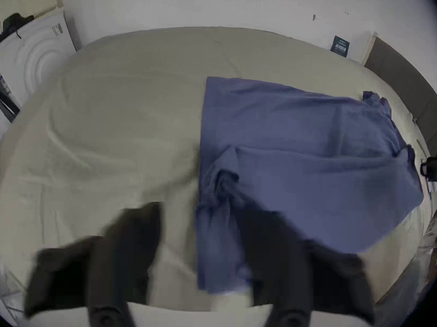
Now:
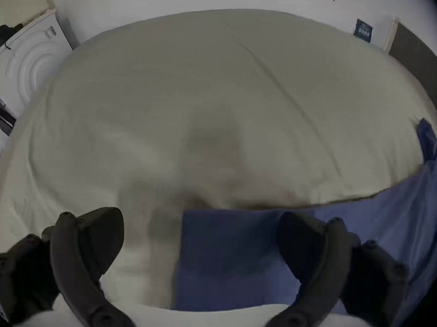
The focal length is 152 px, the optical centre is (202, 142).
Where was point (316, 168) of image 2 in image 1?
[266, 127]
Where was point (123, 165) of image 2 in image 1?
[153, 124]
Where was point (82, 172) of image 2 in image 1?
[119, 130]
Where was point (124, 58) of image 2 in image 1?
[138, 62]
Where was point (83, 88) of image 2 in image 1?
[106, 81]
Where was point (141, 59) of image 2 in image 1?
[154, 65]
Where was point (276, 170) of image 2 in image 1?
[241, 126]
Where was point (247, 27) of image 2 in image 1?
[232, 46]
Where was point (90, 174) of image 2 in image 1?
[127, 130]
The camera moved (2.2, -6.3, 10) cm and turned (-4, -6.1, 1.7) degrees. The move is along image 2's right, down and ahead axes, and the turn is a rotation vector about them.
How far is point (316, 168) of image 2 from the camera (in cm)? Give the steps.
Same point in image 1: (266, 127)
Lens distortion: too large to triangulate
Depth by eye: about 10.5 cm
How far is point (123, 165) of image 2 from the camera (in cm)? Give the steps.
Same point in image 1: (153, 124)
Lens distortion: too large to triangulate
Depth by eye: about 12.8 cm
